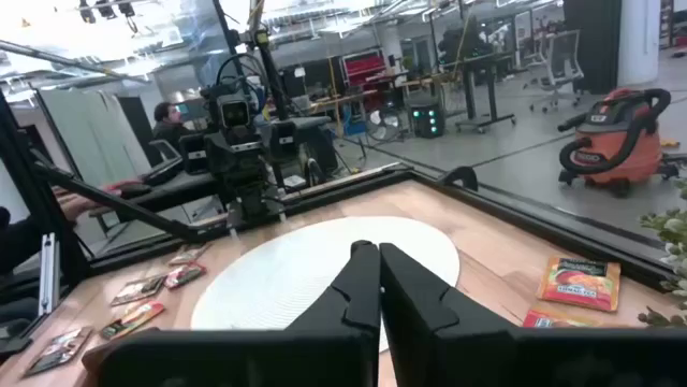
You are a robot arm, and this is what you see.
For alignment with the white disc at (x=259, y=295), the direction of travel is left.
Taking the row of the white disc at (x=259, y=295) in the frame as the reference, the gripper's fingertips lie above it.
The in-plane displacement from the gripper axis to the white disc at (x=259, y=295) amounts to 12.9 centimeters left and 24.1 centimeters down.
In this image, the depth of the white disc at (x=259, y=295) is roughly 47.9 centimeters.
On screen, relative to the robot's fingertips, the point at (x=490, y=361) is lower.
